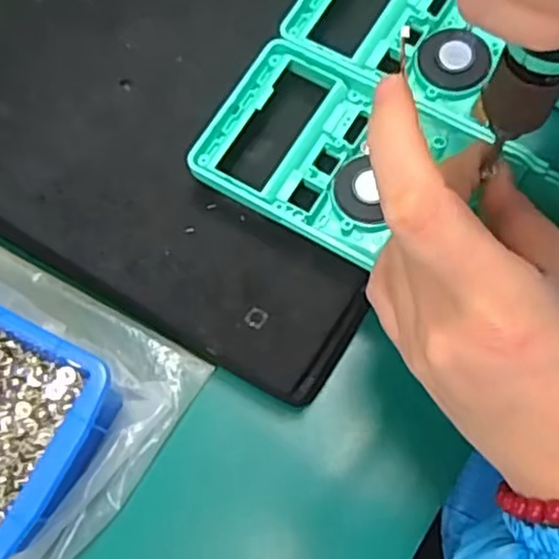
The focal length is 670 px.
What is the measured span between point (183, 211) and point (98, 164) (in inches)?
1.99

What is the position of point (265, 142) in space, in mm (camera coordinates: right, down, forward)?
(-7, -65, 343)

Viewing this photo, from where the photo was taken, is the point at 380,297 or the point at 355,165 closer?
the point at 380,297

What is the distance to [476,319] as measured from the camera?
19.9 centimetres

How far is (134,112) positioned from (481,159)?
17.8 centimetres

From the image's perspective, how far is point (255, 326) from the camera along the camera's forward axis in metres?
0.307

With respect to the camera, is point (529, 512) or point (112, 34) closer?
point (529, 512)

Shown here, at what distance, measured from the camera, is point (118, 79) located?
36.2cm

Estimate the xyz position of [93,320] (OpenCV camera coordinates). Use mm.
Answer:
(-92, 22, 331)

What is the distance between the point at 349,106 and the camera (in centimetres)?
32.7

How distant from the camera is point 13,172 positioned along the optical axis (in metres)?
0.343

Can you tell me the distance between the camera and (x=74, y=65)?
0.366 meters

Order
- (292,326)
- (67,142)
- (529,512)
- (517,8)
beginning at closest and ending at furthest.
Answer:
1. (517,8)
2. (529,512)
3. (292,326)
4. (67,142)

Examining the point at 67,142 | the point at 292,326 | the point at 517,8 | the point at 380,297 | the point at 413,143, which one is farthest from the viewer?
the point at 67,142

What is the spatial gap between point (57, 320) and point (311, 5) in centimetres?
20.0

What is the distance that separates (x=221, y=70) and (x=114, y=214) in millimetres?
93

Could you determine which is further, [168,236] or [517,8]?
[168,236]

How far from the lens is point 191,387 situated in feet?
1.050

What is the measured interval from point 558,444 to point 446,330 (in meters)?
0.054

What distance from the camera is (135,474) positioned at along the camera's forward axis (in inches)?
12.17

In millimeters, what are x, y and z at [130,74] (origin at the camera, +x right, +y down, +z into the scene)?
(-77, -103, 363)

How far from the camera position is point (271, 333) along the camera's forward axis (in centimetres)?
30.6

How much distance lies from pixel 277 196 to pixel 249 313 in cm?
5.4
